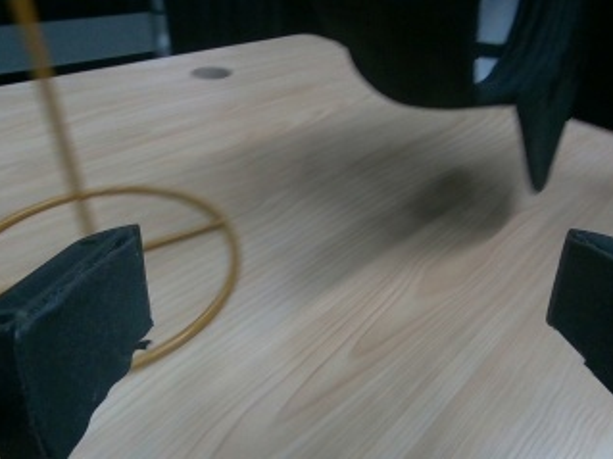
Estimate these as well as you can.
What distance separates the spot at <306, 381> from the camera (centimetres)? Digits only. 19.4
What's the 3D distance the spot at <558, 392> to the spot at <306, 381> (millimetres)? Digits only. 120
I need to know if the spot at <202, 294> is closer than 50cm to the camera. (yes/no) yes
